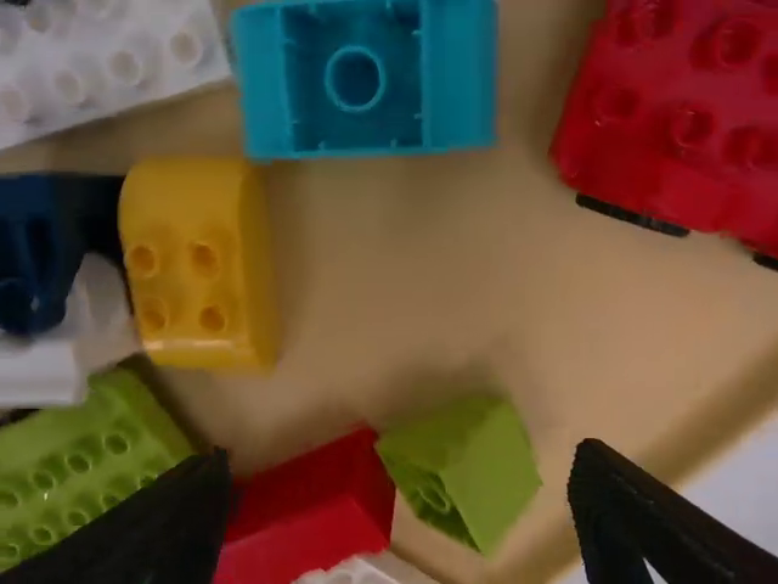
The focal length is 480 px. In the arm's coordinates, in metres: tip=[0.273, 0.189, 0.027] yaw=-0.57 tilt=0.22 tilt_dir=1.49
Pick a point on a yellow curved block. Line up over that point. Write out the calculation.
Yellow curved block: pixel (201, 260)
Going straight down, the gripper lands at: (419, 363)
Offset right in the picture ≈ -0.055 m
Offset up in the picture ≈ 0.035 m
Picture right, in the arm's axes = (cos(yaw), sin(yaw)) = (cos(-0.57), sin(-0.57)) = (0.842, -0.540)
Picture up, in the arm's axes = (-sin(yaw), cos(yaw)) = (0.540, 0.842)
Move = offset right · picture right + offset up · picture up = -0.055 · (0.842, -0.540) + 0.035 · (0.540, 0.842) = (-0.027, 0.059) m
New position = tip + move = (0.273, 0.189) + (-0.027, 0.059) = (0.246, 0.248) m
Length of the move = √((-0.027)² + 0.059²) = 0.065 m
Lined up before moving (within 0.02 m)? 0.065 ≥ 0.02, so no
